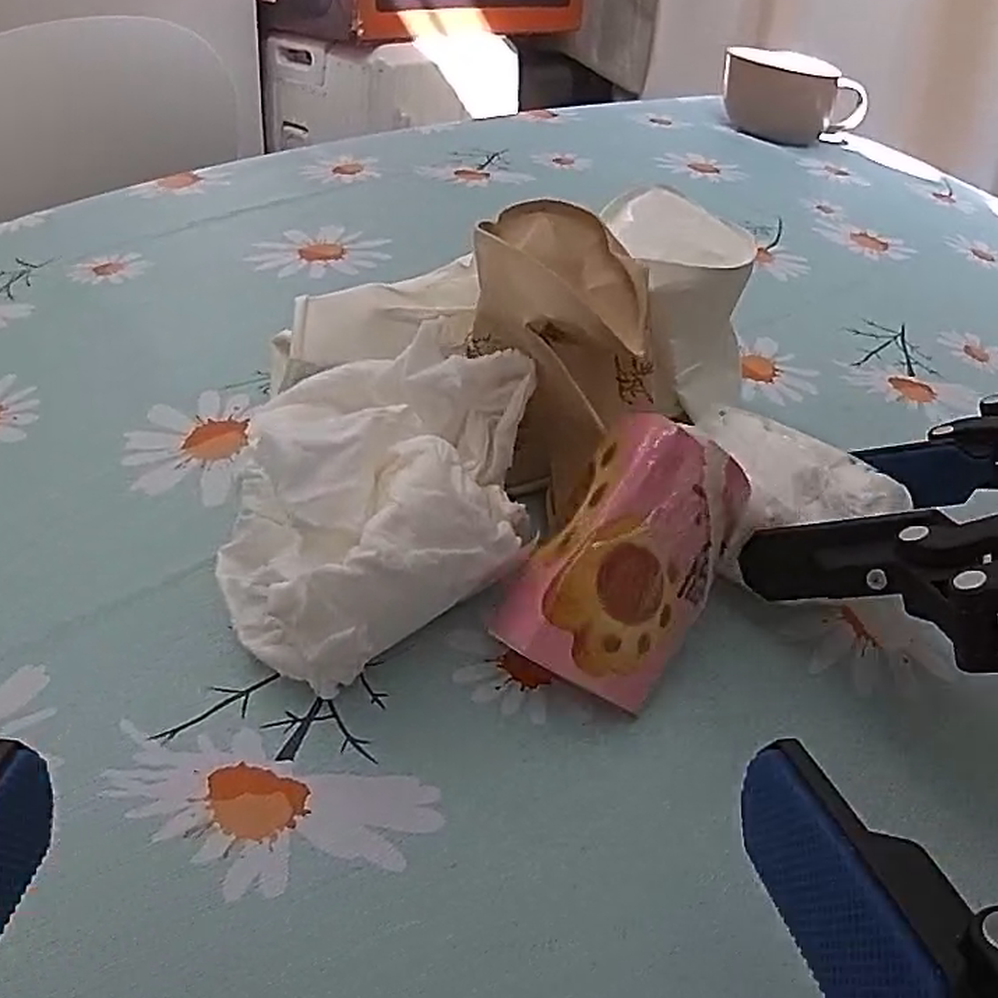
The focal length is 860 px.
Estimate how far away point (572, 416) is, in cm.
20.4
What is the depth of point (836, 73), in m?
0.575
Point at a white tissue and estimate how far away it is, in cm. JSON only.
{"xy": [376, 515], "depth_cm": 17.8}
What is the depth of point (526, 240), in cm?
21.2
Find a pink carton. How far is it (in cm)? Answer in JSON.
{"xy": [607, 598], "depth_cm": 18.3}
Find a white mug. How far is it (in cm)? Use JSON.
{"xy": [771, 94], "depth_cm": 58.7}
